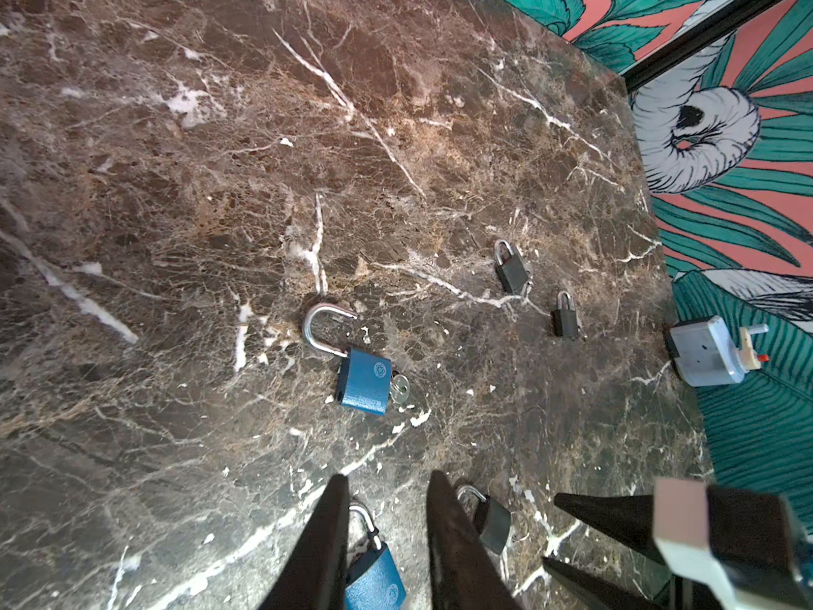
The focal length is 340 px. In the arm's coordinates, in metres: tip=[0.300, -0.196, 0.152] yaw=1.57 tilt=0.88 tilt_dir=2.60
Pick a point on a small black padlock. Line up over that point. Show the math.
Small black padlock: pixel (564, 316)
Spot straight below the gripper: (257, 437)
Error right in the picture ≈ 0.316 m
Error up in the picture ≈ 0.097 m
Picture right, in the arm's axes = (cos(yaw), sin(yaw)) = (cos(1.57), sin(1.57)) = (0.001, 1.000)
Picture up, in the arm's axes = (-sin(yaw), cos(yaw)) = (-1.000, 0.001)
Move = error right × picture right + error up × picture up = 0.316 × (0.001, 1.000) + 0.097 × (-1.000, 0.001) = (-0.097, 0.316) m
New position = tip + move = (0.300, -0.196) + (-0.097, 0.316) = (0.203, 0.120) m
Distance to move = √((-0.097)² + 0.316²) = 0.331 m
Lined up before moving (within 0.02 m)? 0.331 ≥ 0.02, so no
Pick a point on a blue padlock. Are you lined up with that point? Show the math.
Blue padlock: pixel (374, 585)
Spot straight below the gripper: (257, 437)
Error right in the picture ≈ 0.075 m
Error up in the picture ≈ -0.086 m
Picture right, in the arm's axes = (cos(yaw), sin(yaw)) = (cos(1.57), sin(1.57)) = (0.001, 1.000)
Picture up, in the arm's axes = (-sin(yaw), cos(yaw)) = (-1.000, 0.001)
Move = error right × picture right + error up × picture up = 0.075 × (0.001, 1.000) + (-0.086) × (-1.000, 0.001) = (0.086, 0.075) m
New position = tip + move = (0.300, -0.196) + (0.086, 0.075) = (0.386, -0.121) m
Distance to move = √(0.086² + 0.075²) = 0.114 m
Lined up (within 0.02 m)? 0.114 ≥ 0.02, so no
